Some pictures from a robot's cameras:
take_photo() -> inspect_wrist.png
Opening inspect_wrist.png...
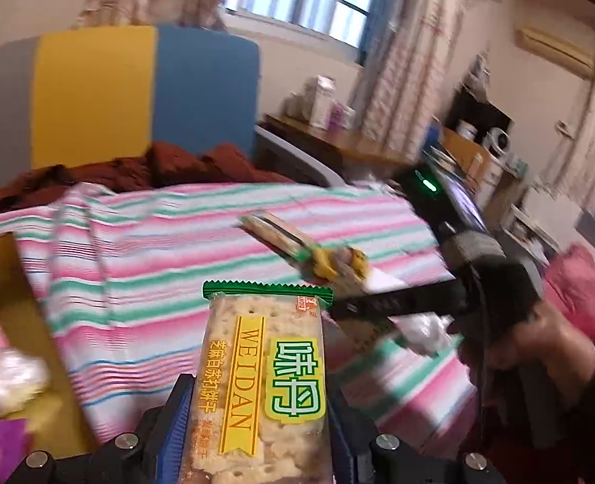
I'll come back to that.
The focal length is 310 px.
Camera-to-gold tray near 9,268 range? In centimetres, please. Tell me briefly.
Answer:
21.7 centimeters, roughly.
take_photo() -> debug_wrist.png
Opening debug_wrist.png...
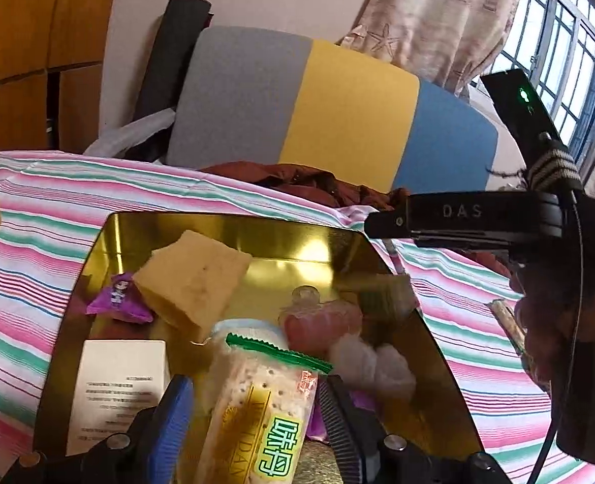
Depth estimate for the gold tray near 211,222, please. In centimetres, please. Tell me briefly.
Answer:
Looks like 30.4 centimeters.
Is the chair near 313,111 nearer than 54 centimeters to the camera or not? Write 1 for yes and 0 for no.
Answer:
0
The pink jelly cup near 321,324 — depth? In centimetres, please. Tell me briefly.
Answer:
The pink jelly cup near 321,324 sits about 23.3 centimeters away.
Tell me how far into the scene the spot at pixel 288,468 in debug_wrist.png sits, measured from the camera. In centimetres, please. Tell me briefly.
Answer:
I'd say 12.1 centimeters.
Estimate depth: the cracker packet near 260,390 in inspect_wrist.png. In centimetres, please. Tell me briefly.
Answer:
About 10.0 centimeters from the camera.
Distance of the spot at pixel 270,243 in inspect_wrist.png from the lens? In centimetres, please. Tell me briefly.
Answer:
I'd say 41.4 centimeters.
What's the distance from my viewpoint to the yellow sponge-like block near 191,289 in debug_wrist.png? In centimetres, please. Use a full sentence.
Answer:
The camera is 19.2 centimeters from the yellow sponge-like block near 191,289 in debug_wrist.png.
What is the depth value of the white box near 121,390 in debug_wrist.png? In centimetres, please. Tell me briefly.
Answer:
Close to 11.8 centimeters.
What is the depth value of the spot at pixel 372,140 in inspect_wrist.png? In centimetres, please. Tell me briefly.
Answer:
Approximately 149.7 centimeters.
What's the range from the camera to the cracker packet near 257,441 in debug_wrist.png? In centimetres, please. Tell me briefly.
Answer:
It's about 12.4 centimeters away.
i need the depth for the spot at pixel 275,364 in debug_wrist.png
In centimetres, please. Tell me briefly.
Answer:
Approximately 15.2 centimeters.
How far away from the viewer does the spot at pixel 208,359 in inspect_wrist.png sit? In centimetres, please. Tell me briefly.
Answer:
11.1 centimeters from the camera.
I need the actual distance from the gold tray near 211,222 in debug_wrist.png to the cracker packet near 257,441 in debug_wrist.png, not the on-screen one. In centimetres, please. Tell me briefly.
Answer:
roughly 22.3 centimeters
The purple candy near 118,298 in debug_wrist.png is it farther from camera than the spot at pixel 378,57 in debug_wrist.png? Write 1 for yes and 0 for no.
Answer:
0
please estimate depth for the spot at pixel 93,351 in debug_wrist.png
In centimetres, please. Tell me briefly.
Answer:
The depth is 13.1 centimeters.
